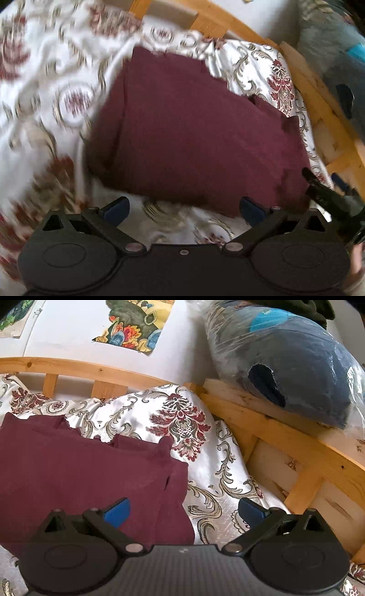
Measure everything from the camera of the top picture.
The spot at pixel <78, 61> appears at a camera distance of 20.6cm.
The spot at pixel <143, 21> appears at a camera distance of 33.3cm.
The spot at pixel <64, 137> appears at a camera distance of 15.7cm.
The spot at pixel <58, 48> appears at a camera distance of 18.6cm.
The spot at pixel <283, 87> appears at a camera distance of 42.1cm.
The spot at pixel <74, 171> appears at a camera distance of 15.0cm.
